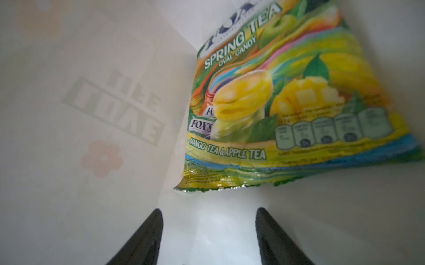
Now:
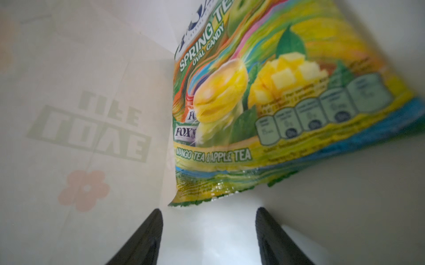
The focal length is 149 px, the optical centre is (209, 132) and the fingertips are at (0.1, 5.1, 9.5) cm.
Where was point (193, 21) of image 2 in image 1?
[225, 26]
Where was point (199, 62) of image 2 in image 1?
[226, 65]
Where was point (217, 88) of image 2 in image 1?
[240, 92]
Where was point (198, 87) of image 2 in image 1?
[220, 87]
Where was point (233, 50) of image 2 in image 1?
[262, 62]
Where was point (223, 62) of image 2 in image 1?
[250, 70]
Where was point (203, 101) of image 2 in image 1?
[223, 100]
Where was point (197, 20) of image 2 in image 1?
[229, 26]
